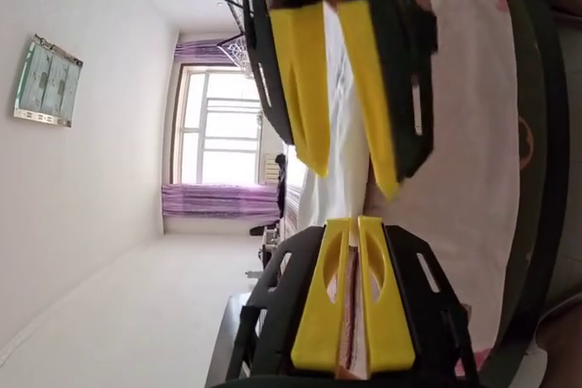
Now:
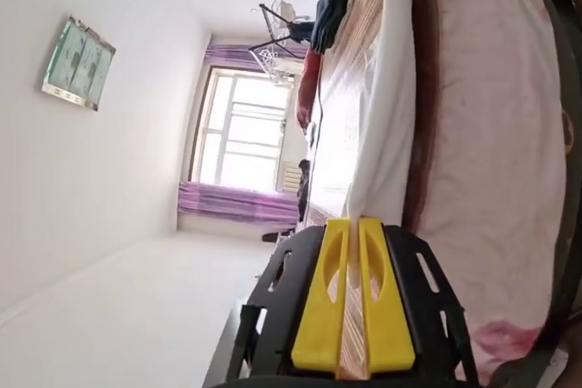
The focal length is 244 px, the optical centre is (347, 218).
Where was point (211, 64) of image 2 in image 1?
[182, 62]
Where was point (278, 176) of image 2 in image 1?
[259, 169]
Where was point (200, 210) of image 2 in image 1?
[185, 212]
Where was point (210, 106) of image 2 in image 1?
[184, 105]
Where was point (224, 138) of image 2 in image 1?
[202, 135]
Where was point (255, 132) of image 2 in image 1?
[232, 126]
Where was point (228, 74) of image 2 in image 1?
[199, 71]
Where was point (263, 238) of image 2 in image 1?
[250, 233]
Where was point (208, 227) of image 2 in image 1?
[194, 227]
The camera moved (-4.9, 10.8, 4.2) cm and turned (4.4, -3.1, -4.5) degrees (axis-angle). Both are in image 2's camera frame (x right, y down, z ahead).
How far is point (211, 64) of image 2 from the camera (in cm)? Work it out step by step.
Same point in image 1: (182, 62)
Lens distortion: too large to triangulate
Depth ~ 381.1 cm
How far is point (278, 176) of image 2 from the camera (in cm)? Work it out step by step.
Same point in image 1: (259, 169)
Lens distortion: small
Without the rotation = (259, 169) rotated by (-4.4, 3.1, 4.5) degrees = (278, 183)
Shift in y = 183 - 176 = 7 px, too small to triangulate
Depth ~ 476.7 cm
